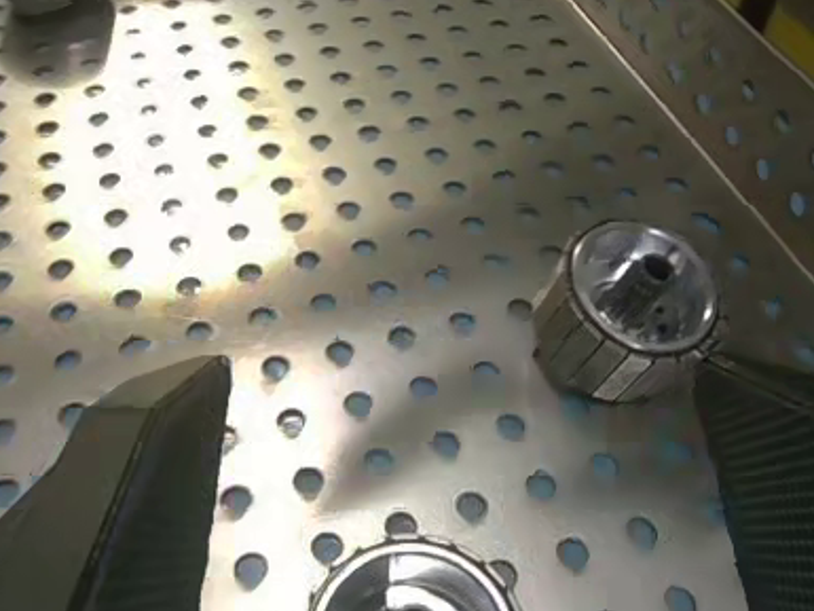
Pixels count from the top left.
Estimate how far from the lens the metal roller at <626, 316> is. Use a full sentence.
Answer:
From the lens, the metal roller at <626, 316> is about 17.0 centimeters away.
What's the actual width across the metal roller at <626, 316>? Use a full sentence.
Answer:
The metal roller at <626, 316> measures 3.6 centimeters across.
